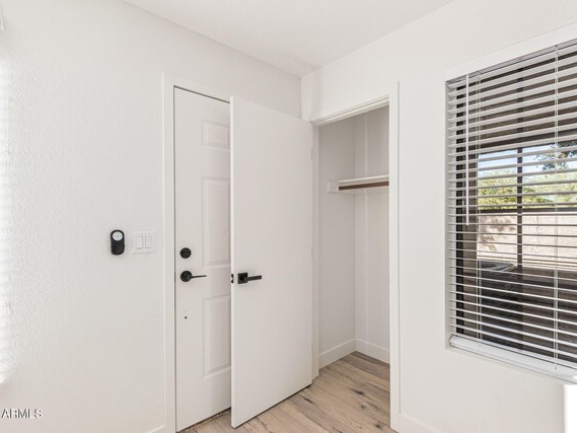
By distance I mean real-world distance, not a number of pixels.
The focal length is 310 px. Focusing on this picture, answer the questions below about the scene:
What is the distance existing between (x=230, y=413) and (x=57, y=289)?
1.37 meters

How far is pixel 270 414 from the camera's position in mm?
2101

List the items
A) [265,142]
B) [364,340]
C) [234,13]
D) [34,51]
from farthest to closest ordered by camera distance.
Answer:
[364,340] > [265,142] > [234,13] > [34,51]

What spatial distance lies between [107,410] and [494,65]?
2.70 m

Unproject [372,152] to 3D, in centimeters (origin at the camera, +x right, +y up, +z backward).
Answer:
(81, 62, -296)

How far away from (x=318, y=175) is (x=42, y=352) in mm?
2148

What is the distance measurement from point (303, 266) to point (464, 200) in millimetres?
1215

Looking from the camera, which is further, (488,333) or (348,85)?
(348,85)

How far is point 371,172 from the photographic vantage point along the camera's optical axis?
9.71ft

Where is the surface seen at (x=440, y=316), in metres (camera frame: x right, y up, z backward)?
(0.87, -0.57, -1.74)

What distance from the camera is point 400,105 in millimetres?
1917

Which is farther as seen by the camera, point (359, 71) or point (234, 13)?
point (359, 71)

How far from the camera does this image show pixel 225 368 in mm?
2141

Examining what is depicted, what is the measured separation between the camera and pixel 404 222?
6.26 ft

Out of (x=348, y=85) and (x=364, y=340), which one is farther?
(x=364, y=340)

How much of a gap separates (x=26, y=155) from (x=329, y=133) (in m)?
2.18

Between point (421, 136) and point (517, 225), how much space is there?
0.70 m

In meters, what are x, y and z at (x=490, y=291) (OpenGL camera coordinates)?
(1.10, -0.41, -1.65)

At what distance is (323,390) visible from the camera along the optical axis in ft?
7.81

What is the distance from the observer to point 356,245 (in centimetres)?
309

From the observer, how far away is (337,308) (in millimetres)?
2920

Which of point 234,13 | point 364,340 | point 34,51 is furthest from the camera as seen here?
point 364,340

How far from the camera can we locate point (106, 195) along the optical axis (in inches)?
65.7
